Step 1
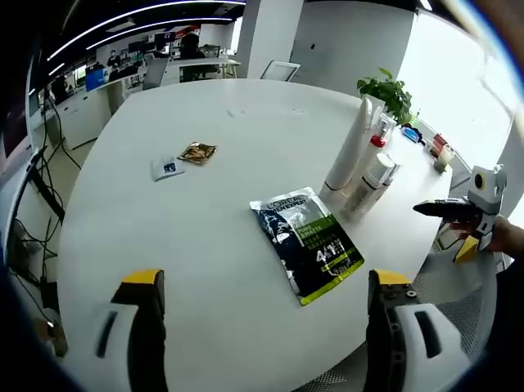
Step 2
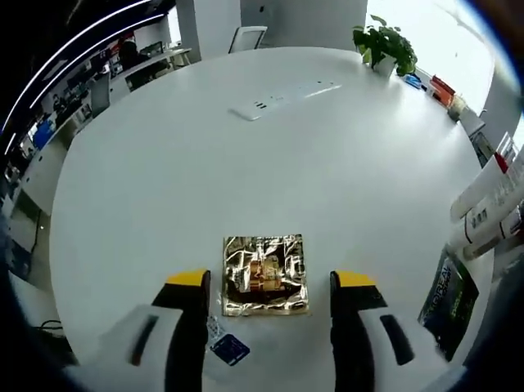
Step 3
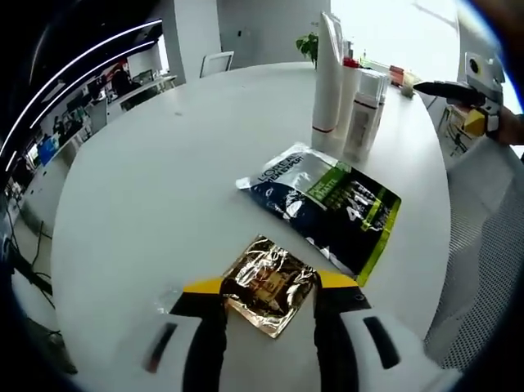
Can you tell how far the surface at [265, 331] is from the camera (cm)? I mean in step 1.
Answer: 14.5 centimeters
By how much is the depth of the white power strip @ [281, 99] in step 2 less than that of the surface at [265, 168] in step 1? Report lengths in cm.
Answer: 5.0 centimeters
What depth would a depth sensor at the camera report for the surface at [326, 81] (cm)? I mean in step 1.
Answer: 243.7 centimeters
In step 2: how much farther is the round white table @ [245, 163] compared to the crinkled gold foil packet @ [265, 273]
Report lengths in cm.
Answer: 6.4 centimeters
